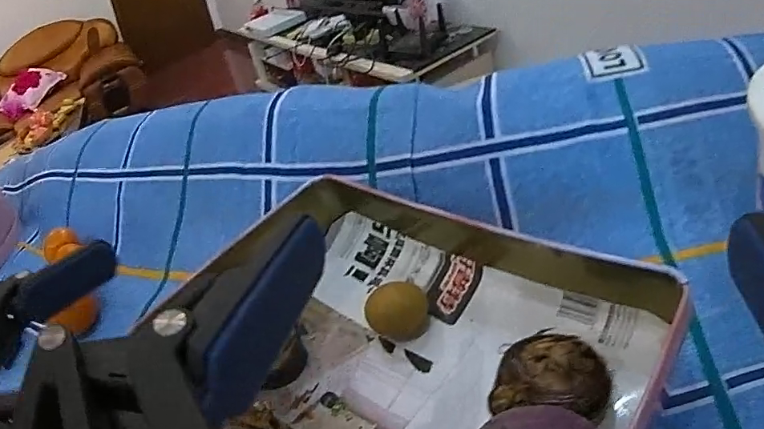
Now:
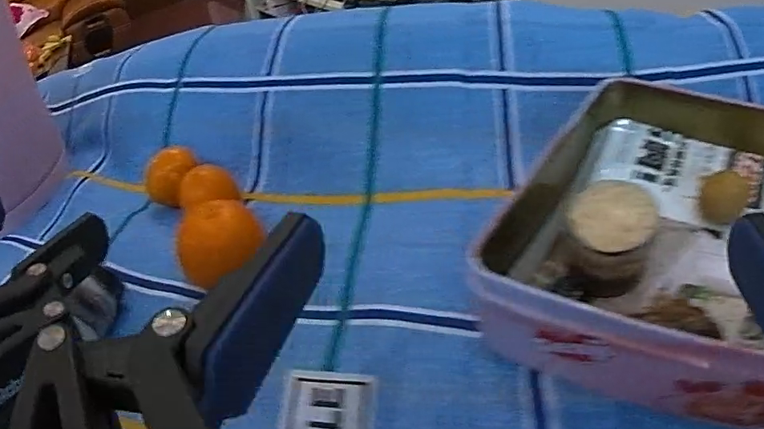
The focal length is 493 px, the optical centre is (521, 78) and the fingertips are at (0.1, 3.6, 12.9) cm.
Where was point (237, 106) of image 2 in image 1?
[106, 193]
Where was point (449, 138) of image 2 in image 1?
[227, 225]
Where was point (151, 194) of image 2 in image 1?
[46, 263]
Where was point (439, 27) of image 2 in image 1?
[230, 121]
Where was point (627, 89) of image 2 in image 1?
[337, 186]
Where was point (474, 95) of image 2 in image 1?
[247, 186]
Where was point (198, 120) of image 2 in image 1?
[85, 204]
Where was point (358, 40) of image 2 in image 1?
[180, 135]
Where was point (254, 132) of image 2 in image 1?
[114, 215]
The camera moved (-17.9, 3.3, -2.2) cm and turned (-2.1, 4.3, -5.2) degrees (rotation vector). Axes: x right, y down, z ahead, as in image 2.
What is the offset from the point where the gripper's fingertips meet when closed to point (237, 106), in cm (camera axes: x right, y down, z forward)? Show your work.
Match in image 1: (106, 193)
Lens distortion: too large to triangulate
Estimated depth ≈ 28.3 cm
Right of the camera ≈ -18.5 cm
Down from the camera ≈ 1.9 cm
Offset = (right, down, depth) - fingertips = (-18.5, 1.9, 28.3) - (0.1, 3.6, 12.9) = (-18.6, -1.7, 15.4) cm
Would the fingertips close on that exact spot? no
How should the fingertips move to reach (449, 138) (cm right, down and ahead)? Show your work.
Match in image 1: (227, 225)
Lens distortion: too large to triangulate
Estimated depth ≈ 27.9 cm
Right of the camera = (x - centre x) · depth / focal length = (449 - 521) · 27.9 / 493 = -4.1 cm
Down from the camera = (y - centre y) · depth / focal length = (138 - 78) · 27.9 / 493 = 3.4 cm
Offset = (right, down, depth) - fingertips = (-4.1, 3.4, 27.9) - (0.1, 3.6, 12.9) = (-4.2, -0.2, 15.0) cm
Would the fingertips close on that exact spot? no
